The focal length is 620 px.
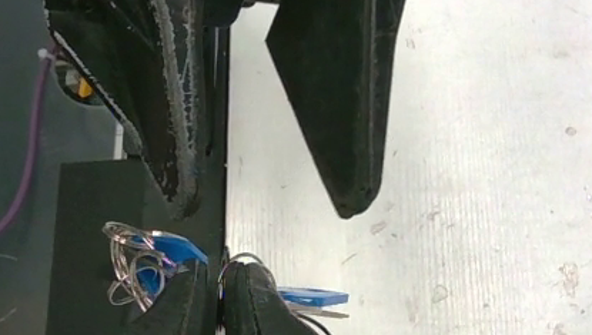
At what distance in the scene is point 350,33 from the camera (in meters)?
0.157

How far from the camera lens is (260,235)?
17.40 inches

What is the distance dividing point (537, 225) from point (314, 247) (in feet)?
0.481

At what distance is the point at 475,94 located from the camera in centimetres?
45.8

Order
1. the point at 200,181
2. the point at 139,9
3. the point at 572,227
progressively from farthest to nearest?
the point at 572,227 → the point at 139,9 → the point at 200,181

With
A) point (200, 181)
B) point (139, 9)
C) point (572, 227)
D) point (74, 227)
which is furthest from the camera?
point (74, 227)

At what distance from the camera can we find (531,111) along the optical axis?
0.449m

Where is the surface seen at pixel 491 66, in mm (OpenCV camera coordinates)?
(138, -72, 463)

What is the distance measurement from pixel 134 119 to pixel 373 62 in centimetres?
5.9

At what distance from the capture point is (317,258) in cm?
43.2

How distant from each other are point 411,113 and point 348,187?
1.033 ft

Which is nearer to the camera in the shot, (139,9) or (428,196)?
(139,9)

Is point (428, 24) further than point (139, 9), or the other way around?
point (428, 24)

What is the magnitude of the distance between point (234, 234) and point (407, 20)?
0.681ft

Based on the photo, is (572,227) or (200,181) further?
(572,227)

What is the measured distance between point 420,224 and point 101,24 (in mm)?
309

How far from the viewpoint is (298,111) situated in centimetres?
17.8

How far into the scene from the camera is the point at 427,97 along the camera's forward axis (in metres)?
0.462

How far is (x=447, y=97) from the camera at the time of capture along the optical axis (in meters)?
0.460

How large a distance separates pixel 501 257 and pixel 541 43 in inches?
6.28

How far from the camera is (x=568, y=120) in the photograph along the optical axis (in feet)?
1.456

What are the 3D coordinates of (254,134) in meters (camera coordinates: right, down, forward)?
(-0.032, -0.024, 0.468)

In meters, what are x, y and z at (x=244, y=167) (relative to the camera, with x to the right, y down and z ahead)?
(-0.039, 0.000, 0.461)
